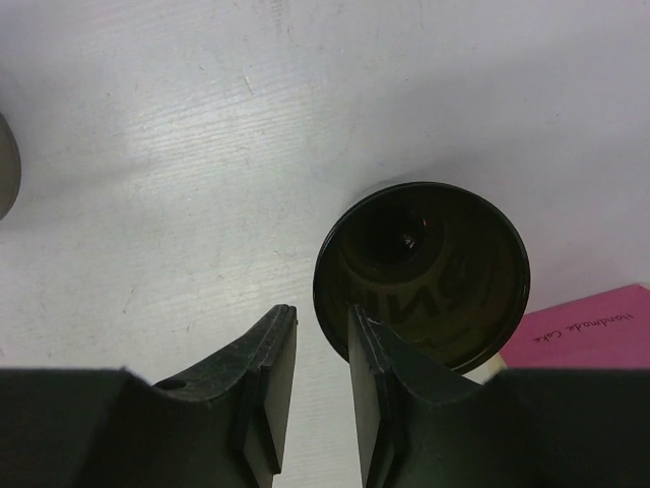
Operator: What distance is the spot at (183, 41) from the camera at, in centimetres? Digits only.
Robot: 22.9
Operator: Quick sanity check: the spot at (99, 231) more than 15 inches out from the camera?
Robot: No
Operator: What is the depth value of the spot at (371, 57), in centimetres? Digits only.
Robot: 22.9
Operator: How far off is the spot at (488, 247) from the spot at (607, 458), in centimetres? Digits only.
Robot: 16.7
